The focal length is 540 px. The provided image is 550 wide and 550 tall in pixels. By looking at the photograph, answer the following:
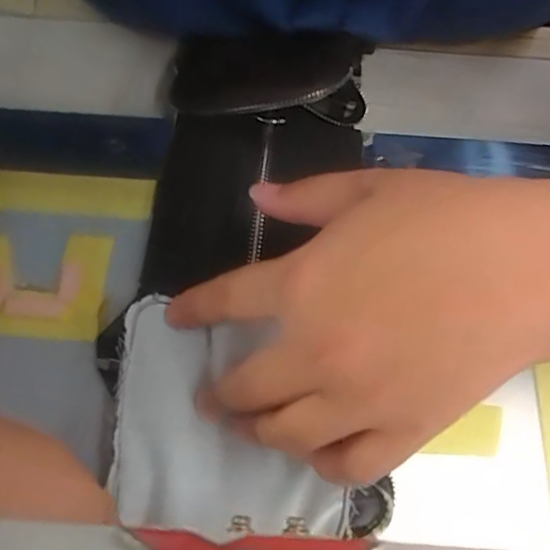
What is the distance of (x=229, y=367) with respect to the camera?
0.253m

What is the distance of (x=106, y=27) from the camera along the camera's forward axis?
38.1 cm

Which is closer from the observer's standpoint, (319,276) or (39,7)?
(319,276)

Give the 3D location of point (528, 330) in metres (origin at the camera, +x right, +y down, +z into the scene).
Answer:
(0.087, 0.019, 0.189)

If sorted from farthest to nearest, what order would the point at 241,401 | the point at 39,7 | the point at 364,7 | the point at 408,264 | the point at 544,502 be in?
the point at 39,7 → the point at 364,7 → the point at 544,502 → the point at 241,401 → the point at 408,264

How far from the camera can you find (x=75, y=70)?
0.368m

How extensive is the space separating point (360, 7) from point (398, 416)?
24.9cm

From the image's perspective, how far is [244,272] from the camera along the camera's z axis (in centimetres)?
22.6

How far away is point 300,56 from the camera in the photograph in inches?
12.51

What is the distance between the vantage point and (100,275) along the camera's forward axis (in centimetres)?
29.7

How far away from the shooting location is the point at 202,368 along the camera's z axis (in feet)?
0.889

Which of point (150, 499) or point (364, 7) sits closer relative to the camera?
point (150, 499)

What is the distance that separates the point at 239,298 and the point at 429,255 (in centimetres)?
7.8

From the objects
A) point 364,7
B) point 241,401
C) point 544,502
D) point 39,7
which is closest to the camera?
point 241,401

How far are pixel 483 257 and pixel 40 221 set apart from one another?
0.238 meters

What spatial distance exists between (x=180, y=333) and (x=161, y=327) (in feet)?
0.033

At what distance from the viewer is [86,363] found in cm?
28.0

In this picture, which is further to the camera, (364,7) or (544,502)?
(364,7)

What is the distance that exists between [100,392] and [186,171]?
0.131 metres

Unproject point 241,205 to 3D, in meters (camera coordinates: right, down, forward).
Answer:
(-0.019, -0.039, 0.305)

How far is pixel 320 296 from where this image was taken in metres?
0.195

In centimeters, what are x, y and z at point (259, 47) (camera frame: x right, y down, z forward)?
(-1.0, -13.9, 33.0)

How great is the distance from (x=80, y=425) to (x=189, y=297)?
87mm
